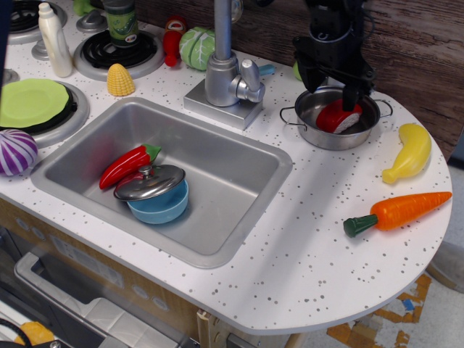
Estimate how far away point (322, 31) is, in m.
0.42
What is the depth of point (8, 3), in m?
0.14
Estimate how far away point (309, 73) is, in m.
0.50
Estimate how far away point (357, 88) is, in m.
0.46
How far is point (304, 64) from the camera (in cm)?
48.8
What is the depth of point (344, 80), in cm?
47.0
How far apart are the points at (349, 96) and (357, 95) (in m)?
0.009
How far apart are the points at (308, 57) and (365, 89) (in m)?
0.07
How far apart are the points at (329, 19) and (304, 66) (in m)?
0.09
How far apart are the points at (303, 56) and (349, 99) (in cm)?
7.0
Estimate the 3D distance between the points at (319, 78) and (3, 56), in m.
0.42
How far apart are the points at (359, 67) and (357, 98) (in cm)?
3.6
